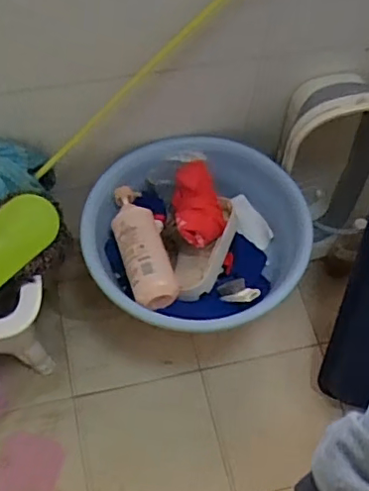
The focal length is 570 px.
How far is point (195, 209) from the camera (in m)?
1.130
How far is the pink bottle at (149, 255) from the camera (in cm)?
110.3
